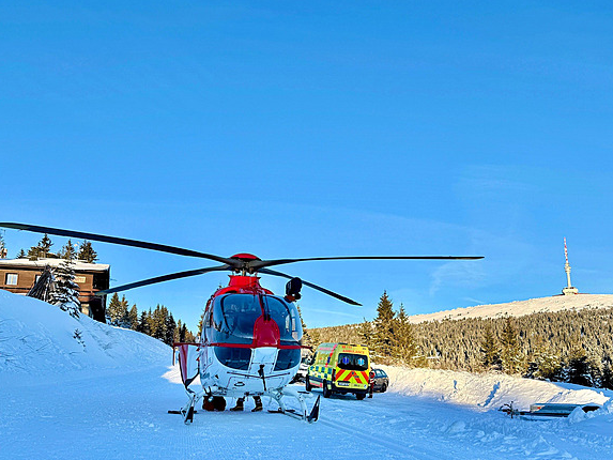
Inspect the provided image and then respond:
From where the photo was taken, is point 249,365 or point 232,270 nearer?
point 249,365

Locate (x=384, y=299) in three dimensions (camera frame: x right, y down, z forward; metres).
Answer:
(9.42, 8.36, 64.45)

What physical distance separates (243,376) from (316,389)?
14695mm

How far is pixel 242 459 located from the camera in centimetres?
705

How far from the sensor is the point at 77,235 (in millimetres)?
9633

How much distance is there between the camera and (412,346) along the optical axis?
209ft

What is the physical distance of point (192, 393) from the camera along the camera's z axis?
11292mm

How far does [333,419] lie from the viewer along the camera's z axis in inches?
466

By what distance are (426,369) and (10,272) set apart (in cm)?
4841

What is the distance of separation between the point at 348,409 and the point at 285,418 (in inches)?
147

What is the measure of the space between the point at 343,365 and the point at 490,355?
2150 inches

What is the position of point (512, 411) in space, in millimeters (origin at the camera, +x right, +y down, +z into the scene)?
(5925, 5211, 15270)

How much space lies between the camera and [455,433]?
987cm

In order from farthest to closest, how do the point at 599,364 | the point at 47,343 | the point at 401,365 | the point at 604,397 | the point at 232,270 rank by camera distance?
the point at 599,364
the point at 401,365
the point at 47,343
the point at 604,397
the point at 232,270

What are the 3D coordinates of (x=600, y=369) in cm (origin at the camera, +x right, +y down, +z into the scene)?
(2603, 1238, 4697)

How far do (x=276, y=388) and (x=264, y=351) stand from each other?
4.06ft

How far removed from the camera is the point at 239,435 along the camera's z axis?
9090 mm

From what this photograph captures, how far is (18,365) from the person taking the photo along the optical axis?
80.3 feet

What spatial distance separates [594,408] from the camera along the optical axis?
49.2 ft

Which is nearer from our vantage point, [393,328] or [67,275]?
[67,275]

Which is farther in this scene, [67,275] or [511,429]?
[67,275]

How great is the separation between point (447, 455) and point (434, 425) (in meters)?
3.53

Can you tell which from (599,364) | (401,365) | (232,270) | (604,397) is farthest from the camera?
(599,364)
